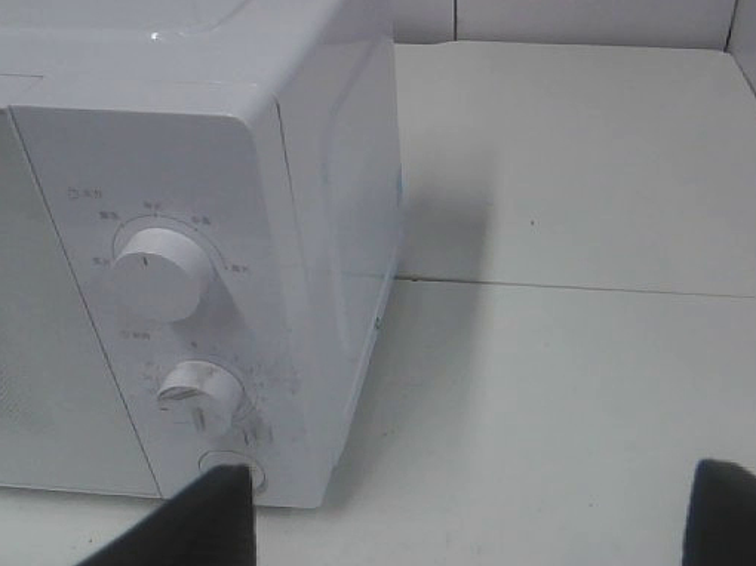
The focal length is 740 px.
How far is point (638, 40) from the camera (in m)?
1.046
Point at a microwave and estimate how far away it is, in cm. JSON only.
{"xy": [197, 153], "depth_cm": 28.2}
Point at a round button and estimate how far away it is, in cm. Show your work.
Position in the image: (162, 274)
Opposite edges: (137, 311), (187, 237)
Apparent size = √((187 − 137)² + (311 − 237)²) = 89 px
Actual size ≈ 3.9 cm
Depth = focal length × actual size ÷ apparent size = 740 × 3.9 ÷ 89 = 32.4 cm
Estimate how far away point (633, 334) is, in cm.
57.2
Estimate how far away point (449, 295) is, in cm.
60.7
